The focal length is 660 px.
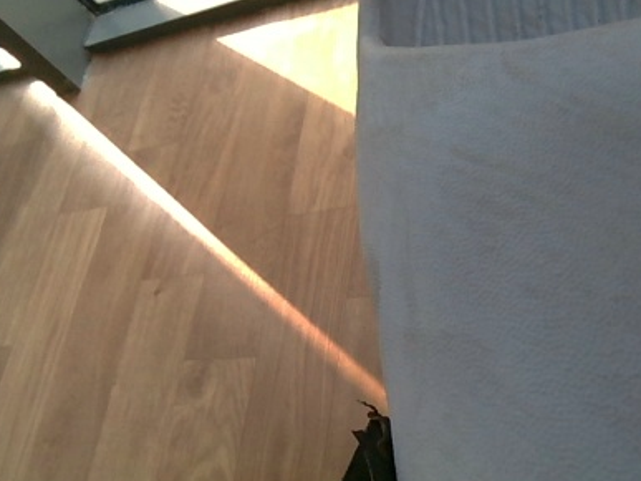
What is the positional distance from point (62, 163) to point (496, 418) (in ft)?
3.857

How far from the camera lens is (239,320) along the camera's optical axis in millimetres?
788

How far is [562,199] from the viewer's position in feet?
0.234

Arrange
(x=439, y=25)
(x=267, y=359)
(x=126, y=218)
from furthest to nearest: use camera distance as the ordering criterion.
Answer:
1. (x=126, y=218)
2. (x=267, y=359)
3. (x=439, y=25)

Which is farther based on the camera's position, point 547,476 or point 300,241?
point 300,241

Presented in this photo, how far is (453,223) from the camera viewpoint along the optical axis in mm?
73

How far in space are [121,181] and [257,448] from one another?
0.535 meters

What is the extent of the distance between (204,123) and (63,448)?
1.660 ft

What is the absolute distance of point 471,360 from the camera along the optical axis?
6.9cm

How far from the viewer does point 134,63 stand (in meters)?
1.205

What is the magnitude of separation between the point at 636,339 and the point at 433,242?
0.077 ft

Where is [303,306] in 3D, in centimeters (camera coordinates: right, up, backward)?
(-1.8, -7.5, -75.3)

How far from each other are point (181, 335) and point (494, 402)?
30.79 inches

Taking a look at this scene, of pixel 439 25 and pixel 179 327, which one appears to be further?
pixel 179 327

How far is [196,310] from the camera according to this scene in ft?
2.727

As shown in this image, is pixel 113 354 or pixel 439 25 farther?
pixel 113 354

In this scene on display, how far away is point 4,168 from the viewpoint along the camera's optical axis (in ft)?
3.994

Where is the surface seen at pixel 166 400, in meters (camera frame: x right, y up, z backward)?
(-0.182, -0.190, -0.776)

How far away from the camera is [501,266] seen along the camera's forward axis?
0.071 meters

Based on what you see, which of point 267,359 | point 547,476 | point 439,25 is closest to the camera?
point 547,476

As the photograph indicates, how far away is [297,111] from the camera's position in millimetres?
950

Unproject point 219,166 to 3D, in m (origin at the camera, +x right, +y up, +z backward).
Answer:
(-0.143, 0.103, -0.959)

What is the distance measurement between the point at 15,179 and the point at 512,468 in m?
1.251
